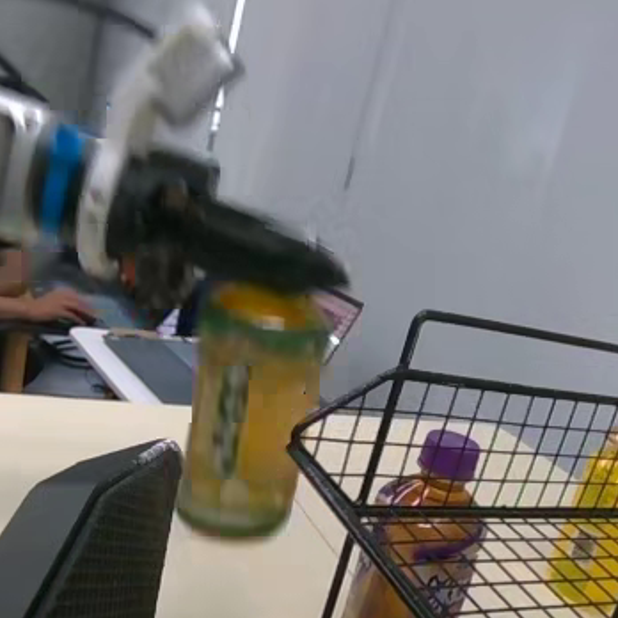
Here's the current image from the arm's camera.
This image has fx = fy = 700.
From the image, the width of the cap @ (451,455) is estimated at 0.023 m.
